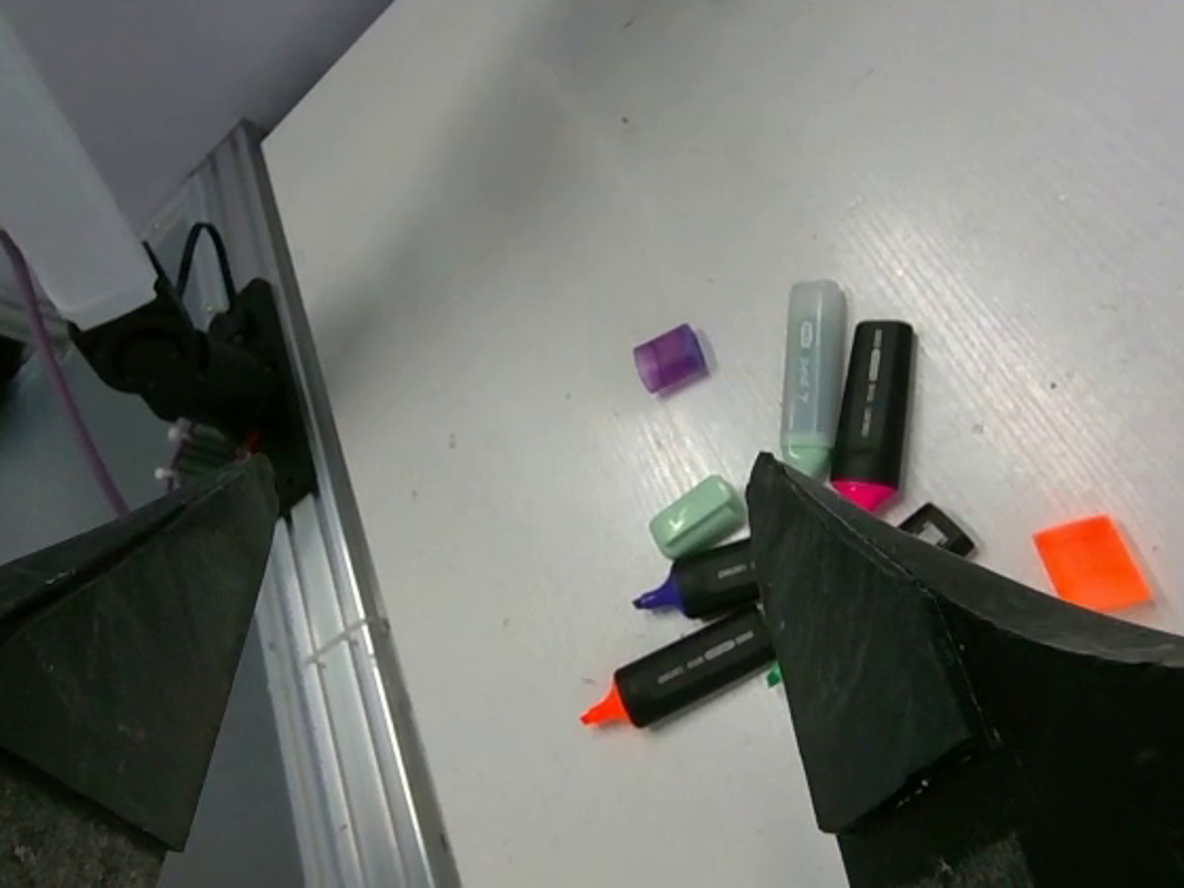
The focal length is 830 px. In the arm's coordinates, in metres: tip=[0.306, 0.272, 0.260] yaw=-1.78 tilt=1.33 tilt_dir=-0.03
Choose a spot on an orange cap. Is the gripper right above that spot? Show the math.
Orange cap: at (1096, 576)
Going straight down, the gripper lands at: (874, 617)
Error right in the image ≈ 0.080 m
Error up in the image ≈ 0.008 m
Image right, in the arm's axes = (cos(yaw), sin(yaw)) = (cos(-1.78), sin(-1.78)) = (-0.208, -0.978)
Image up, in the arm's axes = (-sin(yaw), cos(yaw)) = (0.978, -0.208)
Move = error right * image right + error up * image up = 0.080 * (-0.208, -0.978) + 0.008 * (0.978, -0.208) = (-0.009, -0.080) m
Goal = tip + move = (0.306, 0.272) + (-0.009, -0.080) = (0.297, 0.192) m
Distance to move = sqrt((-0.009)^2 + (-0.080)^2) = 0.081 m
Lined up (within 0.02 m)? 0.081 >= 0.02, so no
